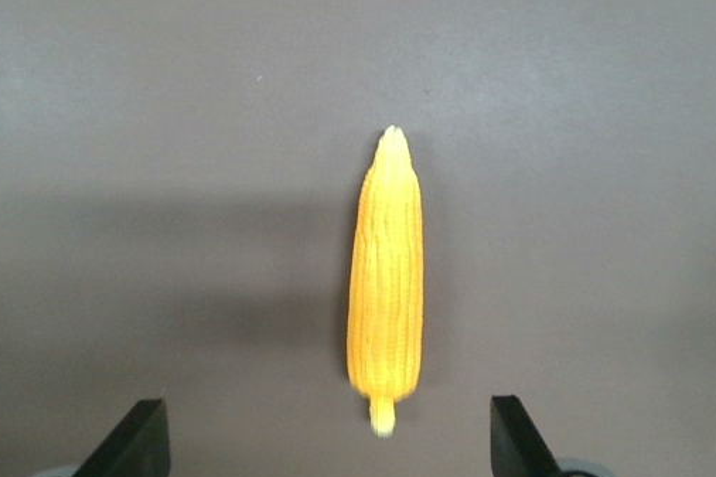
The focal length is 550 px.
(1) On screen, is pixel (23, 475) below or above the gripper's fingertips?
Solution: below
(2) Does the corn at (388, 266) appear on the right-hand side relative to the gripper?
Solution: yes
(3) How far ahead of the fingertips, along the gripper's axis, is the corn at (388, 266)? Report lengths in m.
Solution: 0.173 m
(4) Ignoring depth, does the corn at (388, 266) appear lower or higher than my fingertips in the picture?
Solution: higher
